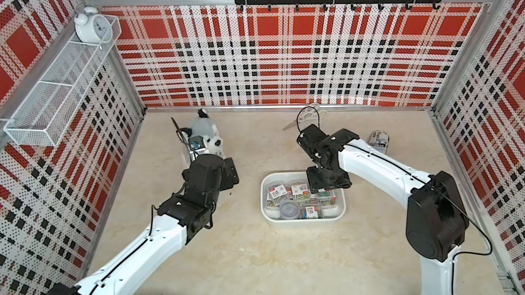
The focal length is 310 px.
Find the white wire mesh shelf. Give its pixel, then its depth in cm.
(43, 119), 69.5 cm
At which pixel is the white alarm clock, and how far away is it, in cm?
(90, 27), 81.1 cm
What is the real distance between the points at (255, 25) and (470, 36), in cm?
70.3
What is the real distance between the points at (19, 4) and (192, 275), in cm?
76.4
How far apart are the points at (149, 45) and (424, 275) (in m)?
1.026
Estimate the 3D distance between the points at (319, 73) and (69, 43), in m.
0.790
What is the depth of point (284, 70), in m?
1.173
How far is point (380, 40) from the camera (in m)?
1.064
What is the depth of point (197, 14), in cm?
97.7
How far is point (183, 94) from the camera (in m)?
1.243
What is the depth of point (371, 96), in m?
1.273
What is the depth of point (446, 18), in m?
0.991
